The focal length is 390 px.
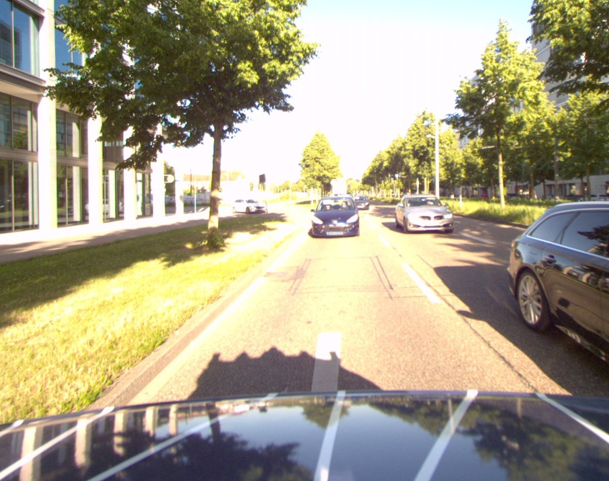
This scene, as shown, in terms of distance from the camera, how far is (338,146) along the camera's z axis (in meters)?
60.2

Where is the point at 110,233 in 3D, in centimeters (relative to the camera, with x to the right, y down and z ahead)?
(-898, -44, 1928)

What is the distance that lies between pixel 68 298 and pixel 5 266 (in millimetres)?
5199

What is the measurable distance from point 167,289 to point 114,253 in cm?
583

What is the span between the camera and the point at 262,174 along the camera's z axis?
1036 inches

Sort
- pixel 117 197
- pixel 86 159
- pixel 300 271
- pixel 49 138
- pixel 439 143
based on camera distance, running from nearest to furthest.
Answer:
pixel 300 271 < pixel 49 138 < pixel 86 159 < pixel 117 197 < pixel 439 143

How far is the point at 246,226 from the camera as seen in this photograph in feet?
65.5

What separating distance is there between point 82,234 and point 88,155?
7484 millimetres

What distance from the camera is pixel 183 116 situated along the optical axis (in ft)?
37.6

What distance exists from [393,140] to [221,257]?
175ft

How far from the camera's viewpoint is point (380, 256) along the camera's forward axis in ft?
33.1

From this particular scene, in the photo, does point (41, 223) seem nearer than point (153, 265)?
No

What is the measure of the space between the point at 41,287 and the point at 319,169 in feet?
145

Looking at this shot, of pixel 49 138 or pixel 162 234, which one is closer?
pixel 162 234

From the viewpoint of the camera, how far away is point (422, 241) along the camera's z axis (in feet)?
41.8

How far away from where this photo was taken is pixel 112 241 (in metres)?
16.0

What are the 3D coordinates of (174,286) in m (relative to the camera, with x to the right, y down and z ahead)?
(-2.22, 0.78, 7.15)

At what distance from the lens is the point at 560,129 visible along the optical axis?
28.2 meters

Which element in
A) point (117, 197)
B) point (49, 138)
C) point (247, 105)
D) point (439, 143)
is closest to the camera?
point (247, 105)

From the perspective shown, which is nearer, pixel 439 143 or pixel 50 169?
pixel 50 169

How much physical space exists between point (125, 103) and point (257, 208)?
25.6 m

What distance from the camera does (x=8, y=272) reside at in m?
8.81

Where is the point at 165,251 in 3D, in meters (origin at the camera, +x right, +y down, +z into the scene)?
(-4.06, 0.29, 12.16)
